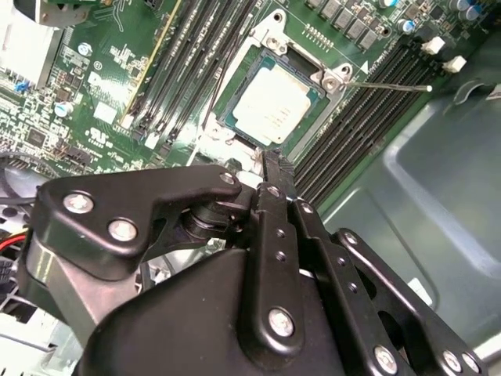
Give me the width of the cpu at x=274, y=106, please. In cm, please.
Just about 4.1 cm.

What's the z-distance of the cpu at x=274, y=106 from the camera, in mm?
About 208 mm.

